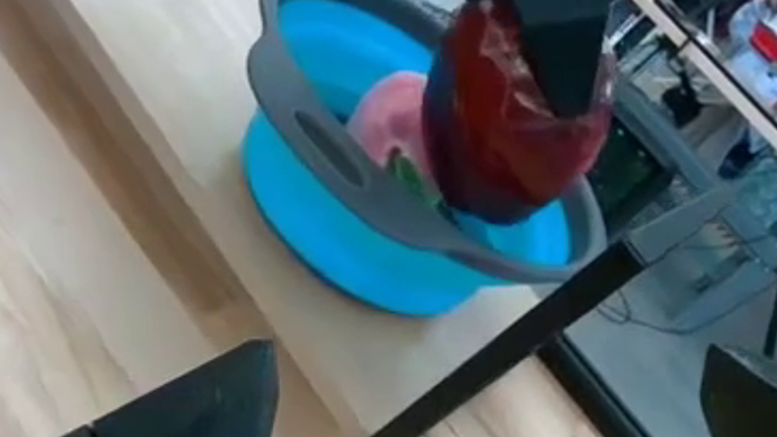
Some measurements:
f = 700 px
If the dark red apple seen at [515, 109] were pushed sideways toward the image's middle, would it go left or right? left
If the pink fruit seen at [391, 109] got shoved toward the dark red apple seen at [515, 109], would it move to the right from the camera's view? yes
